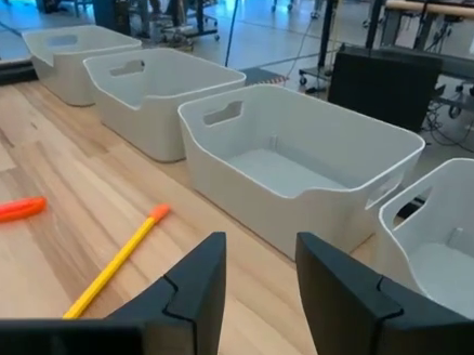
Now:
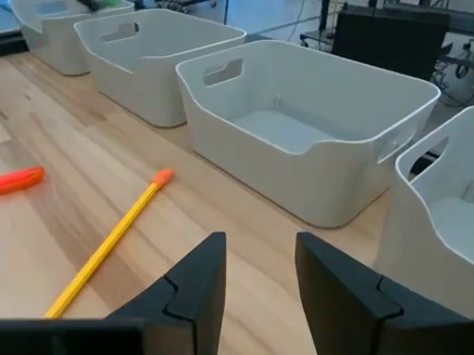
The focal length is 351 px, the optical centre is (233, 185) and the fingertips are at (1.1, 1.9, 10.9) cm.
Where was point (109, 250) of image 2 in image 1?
[105, 283]
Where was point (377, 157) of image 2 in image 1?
[365, 203]
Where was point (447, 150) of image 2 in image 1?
[430, 199]
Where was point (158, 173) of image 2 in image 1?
[156, 207]
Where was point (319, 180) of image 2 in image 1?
[309, 223]
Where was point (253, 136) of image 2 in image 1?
[249, 179]
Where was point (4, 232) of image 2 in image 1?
[4, 260]
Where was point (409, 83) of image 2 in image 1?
[396, 134]
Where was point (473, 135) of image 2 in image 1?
[455, 187]
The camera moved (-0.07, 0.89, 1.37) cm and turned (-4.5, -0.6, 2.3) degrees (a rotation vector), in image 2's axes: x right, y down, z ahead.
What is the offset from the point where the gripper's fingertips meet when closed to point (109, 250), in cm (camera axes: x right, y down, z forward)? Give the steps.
Same point in image 1: (105, 283)
Lens distortion: small
Corrected for the turn = (105, 283) rotated by (4.5, 0.6, -2.3) degrees = (115, 258)
Disparity in y = 258 − 250 = 8 px, too small to triangulate
Estimated depth ≈ 24.8 cm
Right of the camera = (x − centre x) × depth / focal length = (109 − 233) × 24.8 / 351 = -8.8 cm
Down from the camera = (y − centre y) × depth / focal length = (250 − 185) × 24.8 / 351 = 4.6 cm
Offset = (right, down, depth) − fingertips = (-8.8, 4.6, 24.8) − (1.1, 1.9, 10.9) = (-9.9, 2.7, 13.9) cm
Would closing now pinch that exact spot? no
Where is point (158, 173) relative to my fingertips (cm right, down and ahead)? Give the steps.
Same point in image 1: (156, 207)
Lens distortion: small
Corrected for the turn = (156, 207) rotated by (4.5, 0.6, -2.3) degrees = (160, 182)
Disparity in y = 182 − 173 = 9 px, too small to triangulate
Estimated depth ≈ 31.3 cm
Right of the camera = (x − centre x) × depth / focal length = (158 − 233) × 31.3 / 351 = -6.7 cm
Down from the camera = (y − centre y) × depth / focal length = (173 − 185) × 31.3 / 351 = -1.1 cm
Offset = (right, down, depth) − fingertips = (-6.7, -1.1, 31.3) − (1.1, 1.9, 10.9) = (-7.8, -3.0, 20.4) cm
Would closing now pinch that exact spot? no
